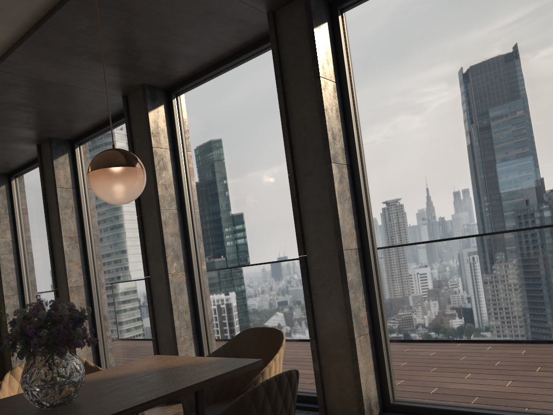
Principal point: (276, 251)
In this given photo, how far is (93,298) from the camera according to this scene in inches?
229

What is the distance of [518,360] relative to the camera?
2855 mm

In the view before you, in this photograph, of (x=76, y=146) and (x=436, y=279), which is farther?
(x=76, y=146)

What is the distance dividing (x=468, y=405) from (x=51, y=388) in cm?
251

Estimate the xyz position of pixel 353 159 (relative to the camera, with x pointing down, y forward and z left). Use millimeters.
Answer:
(-661, 3426, -553)

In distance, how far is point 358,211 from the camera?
343 cm

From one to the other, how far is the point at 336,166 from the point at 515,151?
1103 mm

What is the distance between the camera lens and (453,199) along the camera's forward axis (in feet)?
9.96

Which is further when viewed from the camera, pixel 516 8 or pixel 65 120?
pixel 65 120

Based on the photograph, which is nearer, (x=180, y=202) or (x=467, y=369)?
(x=467, y=369)

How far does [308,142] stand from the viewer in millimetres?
3392

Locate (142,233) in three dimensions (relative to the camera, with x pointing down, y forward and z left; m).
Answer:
(-0.17, 4.67, 1.31)

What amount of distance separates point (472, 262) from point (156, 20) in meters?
2.74

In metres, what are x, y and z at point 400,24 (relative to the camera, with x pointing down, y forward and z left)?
(-1.52, 3.18, -0.83)

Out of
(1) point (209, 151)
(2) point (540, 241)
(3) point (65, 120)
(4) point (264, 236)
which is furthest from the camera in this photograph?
(3) point (65, 120)

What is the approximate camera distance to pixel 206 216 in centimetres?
450

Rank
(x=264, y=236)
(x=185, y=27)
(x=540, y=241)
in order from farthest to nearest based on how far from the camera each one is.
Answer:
(x=264, y=236) > (x=185, y=27) > (x=540, y=241)

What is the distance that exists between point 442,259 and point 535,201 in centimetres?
65

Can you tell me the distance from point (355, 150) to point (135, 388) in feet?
7.51

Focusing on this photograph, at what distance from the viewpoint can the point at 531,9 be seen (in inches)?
106

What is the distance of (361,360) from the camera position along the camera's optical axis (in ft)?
10.7

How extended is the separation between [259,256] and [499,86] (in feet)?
7.24

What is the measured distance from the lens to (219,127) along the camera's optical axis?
4316 millimetres
